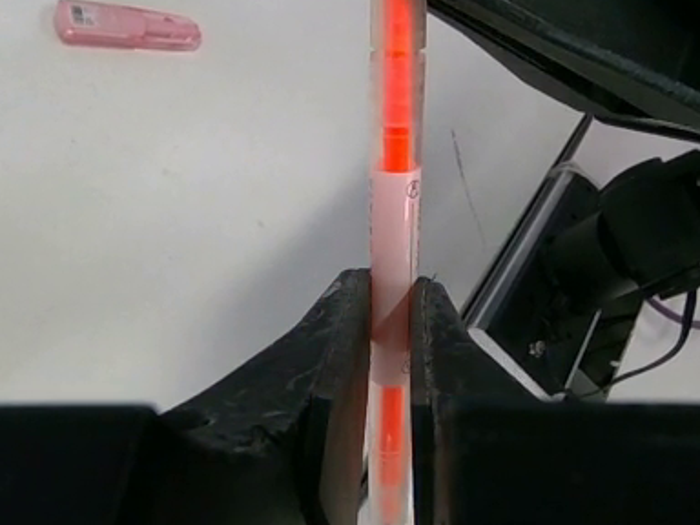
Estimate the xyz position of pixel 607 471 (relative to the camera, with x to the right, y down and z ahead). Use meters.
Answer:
(0.012, 0.010, 0.032)

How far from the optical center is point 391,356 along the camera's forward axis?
0.149 metres

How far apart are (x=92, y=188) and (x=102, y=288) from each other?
57mm

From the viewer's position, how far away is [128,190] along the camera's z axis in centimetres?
40.7

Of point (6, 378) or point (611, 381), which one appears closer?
point (6, 378)

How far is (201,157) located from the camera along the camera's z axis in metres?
0.438

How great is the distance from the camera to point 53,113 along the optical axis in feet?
1.321

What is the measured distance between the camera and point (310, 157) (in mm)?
477

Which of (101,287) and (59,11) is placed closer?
(101,287)

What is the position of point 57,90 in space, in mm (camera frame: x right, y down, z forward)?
(-162, -96, 408)

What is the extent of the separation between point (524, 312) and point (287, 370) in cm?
42.9

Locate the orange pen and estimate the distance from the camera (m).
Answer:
[391,95], 0.127 m

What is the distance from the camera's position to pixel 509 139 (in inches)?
23.10

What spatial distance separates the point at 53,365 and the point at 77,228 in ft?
0.238

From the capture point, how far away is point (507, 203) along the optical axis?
556mm

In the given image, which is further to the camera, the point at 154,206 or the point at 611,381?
the point at 611,381

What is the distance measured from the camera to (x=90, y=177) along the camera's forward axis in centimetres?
39.9
